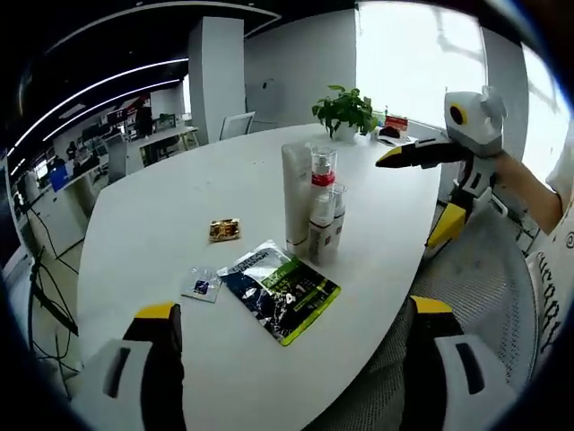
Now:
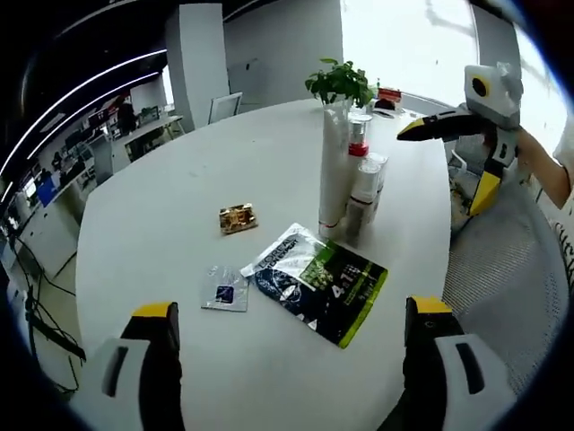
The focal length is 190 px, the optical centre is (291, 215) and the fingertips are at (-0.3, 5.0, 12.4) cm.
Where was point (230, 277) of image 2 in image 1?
[209, 275]
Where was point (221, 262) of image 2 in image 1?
[203, 263]
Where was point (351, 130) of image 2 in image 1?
[316, 163]
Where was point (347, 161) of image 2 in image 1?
[309, 189]
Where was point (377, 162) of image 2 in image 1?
[334, 192]
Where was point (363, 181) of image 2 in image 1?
[319, 208]
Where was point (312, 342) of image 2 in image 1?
[260, 336]
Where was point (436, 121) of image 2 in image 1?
[414, 149]
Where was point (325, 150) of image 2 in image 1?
[285, 180]
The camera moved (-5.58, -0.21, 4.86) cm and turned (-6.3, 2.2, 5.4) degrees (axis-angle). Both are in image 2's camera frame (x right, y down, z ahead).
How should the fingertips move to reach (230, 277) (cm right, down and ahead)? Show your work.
In image 1: (209, 275)
Lens distortion: too large to triangulate
Estimated depth ≈ 23.2 cm
Right of the camera ≈ -8.0 cm
Down from the camera ≈ 8.2 cm
Offset = (right, down, depth) - fingertips = (-8.0, 8.2, 23.2) - (-0.3, 5.0, 12.4) = (-7.7, 3.2, 10.8) cm
Between the fingers? no
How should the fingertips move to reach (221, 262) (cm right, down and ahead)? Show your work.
In image 1: (203, 263)
Lens distortion: too large to triangulate
Estimated depth ≈ 25.2 cm
Right of the camera ≈ -10.1 cm
Down from the camera ≈ 6.8 cm
Offset = (right, down, depth) - fingertips = (-10.1, 6.8, 25.2) - (-0.3, 5.0, 12.4) = (-9.8, 1.8, 12.8) cm
Between the fingers? no
